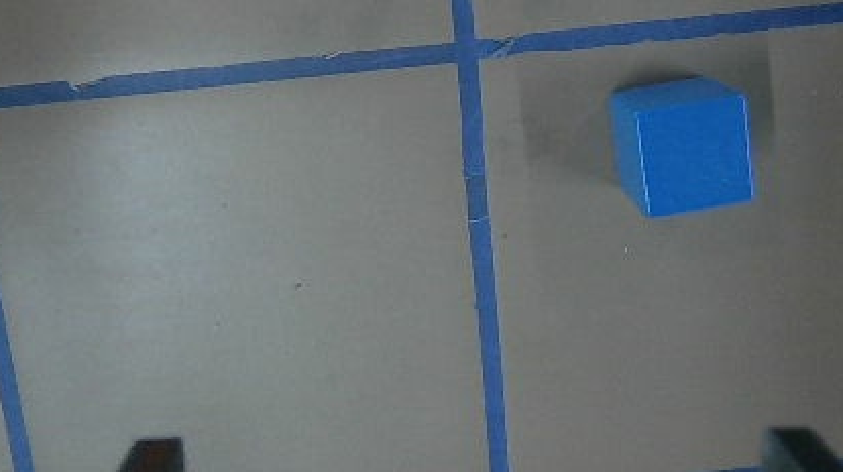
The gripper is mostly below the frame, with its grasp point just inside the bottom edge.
**Tell me how to nudge the arm so it's aiming right at the blue block. Answer in inches.**
Right: 4.4 inches; up: 0.9 inches

**How far must I push the gripper forward so the fingertips line up with the blue block (inches)?**
Approximately 10.0 inches

